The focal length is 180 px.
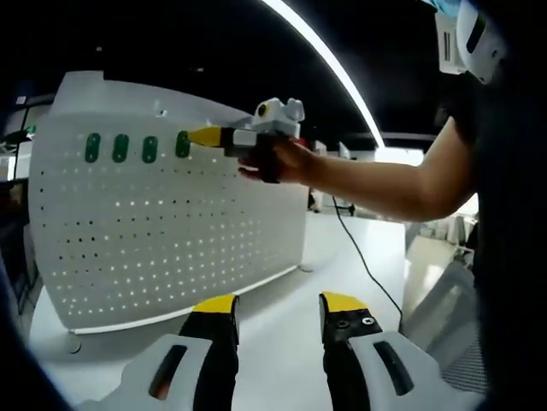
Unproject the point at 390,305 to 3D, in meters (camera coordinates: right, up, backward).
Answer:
(0.285, -0.239, -0.344)

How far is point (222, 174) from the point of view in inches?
13.46

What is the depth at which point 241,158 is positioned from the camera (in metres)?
0.300

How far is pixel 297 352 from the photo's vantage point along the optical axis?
0.766 feet

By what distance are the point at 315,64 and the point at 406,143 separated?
381.2 cm

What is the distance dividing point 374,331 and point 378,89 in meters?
3.554

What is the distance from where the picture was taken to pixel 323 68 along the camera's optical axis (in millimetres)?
1976

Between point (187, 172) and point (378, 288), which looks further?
point (378, 288)

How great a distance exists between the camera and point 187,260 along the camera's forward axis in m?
0.302

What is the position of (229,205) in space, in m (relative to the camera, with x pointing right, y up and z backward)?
(-0.096, 0.010, -0.363)

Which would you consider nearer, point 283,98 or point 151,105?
point 151,105

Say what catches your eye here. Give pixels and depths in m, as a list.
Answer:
- white tabletop (282,325): 0.304 m
- white perforated mounting plate (162,223): 0.261 m

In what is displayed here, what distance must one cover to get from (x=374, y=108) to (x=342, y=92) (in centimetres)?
97.7

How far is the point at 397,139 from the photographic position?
4144mm

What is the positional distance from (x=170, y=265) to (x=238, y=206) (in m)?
0.184

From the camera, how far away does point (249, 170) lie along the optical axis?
0.324 meters

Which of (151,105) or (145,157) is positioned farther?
(151,105)

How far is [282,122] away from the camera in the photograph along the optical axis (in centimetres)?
26.5
